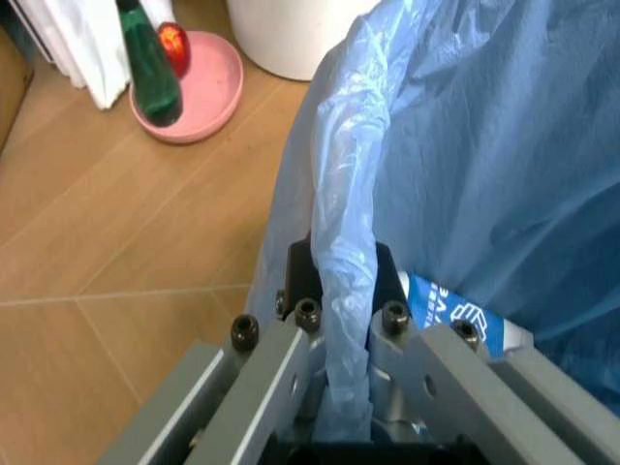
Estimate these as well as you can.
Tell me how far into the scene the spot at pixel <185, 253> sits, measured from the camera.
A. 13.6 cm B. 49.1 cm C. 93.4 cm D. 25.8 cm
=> B. 49.1 cm
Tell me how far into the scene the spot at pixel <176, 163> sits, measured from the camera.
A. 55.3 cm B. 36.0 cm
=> A. 55.3 cm
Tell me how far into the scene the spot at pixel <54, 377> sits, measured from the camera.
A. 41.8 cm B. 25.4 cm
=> A. 41.8 cm
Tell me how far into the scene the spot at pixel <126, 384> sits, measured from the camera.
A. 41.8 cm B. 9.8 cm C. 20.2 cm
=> A. 41.8 cm
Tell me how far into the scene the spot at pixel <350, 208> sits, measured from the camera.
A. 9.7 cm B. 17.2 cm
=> A. 9.7 cm
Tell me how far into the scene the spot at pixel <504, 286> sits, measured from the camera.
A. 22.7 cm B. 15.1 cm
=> A. 22.7 cm
